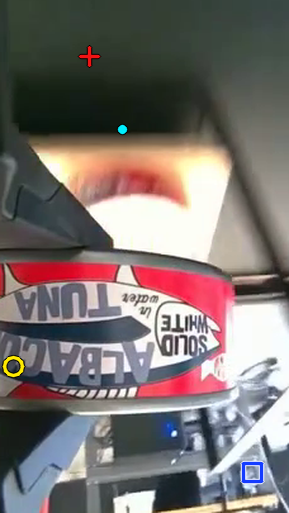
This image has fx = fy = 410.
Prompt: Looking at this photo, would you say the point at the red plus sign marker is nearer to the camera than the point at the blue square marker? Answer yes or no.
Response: yes

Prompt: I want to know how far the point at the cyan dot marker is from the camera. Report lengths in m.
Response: 0.271

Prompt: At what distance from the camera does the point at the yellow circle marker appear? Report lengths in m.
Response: 0.082

